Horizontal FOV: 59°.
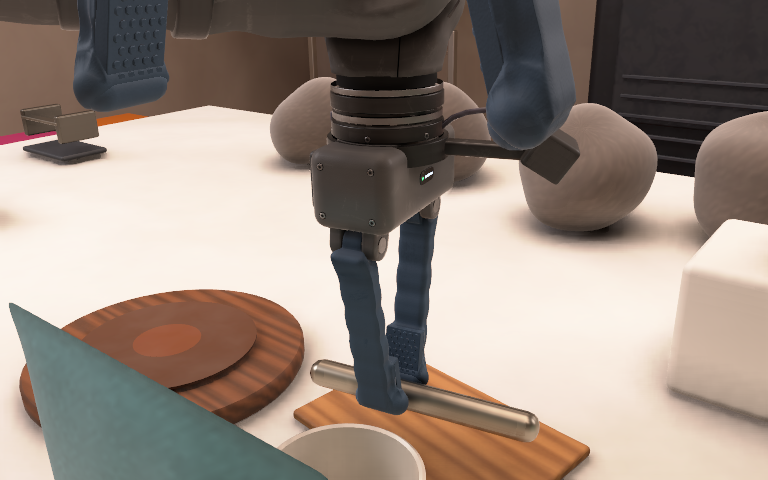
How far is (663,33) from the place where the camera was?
2.05 metres

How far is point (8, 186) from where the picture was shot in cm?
111.4

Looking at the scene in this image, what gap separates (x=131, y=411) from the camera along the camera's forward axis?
0.28 meters

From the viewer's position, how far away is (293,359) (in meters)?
0.56

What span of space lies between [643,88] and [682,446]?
1.86 m

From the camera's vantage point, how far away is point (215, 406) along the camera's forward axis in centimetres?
50.1

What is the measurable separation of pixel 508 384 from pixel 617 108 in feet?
6.06

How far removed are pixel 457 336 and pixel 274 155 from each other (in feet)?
2.43

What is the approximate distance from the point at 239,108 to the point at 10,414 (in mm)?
3201

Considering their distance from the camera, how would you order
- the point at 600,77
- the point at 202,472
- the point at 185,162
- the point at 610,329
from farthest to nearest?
the point at 600,77
the point at 185,162
the point at 610,329
the point at 202,472

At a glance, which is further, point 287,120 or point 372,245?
point 287,120

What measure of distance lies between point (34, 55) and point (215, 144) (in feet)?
5.88

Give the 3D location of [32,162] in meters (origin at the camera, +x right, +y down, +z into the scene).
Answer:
(-0.645, -0.142, 1.258)

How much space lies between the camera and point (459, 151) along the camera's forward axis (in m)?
0.38

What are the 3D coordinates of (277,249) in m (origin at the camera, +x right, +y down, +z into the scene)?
(-0.130, 0.012, 0.835)

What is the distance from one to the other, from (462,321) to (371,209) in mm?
324

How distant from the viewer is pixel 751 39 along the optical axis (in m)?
1.91

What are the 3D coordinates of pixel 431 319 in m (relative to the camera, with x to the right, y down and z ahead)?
(0.046, 0.076, 0.659)

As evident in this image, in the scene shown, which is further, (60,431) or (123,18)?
(60,431)

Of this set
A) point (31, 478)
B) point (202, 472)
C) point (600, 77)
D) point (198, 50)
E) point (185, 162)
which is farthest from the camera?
point (198, 50)

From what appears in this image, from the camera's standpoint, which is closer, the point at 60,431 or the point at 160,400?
the point at 160,400

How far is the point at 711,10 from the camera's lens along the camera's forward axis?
1949 mm

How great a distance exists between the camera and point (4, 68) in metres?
2.64
